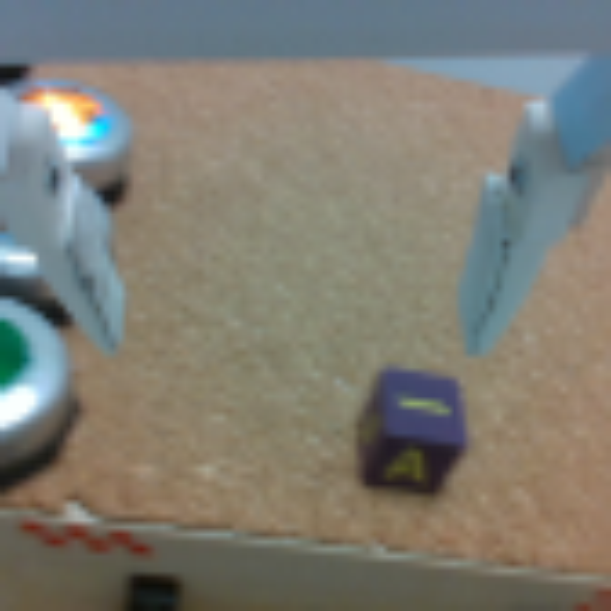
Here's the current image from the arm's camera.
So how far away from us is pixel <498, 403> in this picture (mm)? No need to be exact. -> 364 millimeters
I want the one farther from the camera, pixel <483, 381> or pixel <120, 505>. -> Pixel <483, 381>
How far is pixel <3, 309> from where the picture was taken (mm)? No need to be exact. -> 293 millimeters
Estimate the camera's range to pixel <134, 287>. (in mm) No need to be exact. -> 365 millimeters
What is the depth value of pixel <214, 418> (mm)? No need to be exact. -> 323 millimeters
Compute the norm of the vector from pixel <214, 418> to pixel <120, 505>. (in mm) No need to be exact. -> 54 millimeters
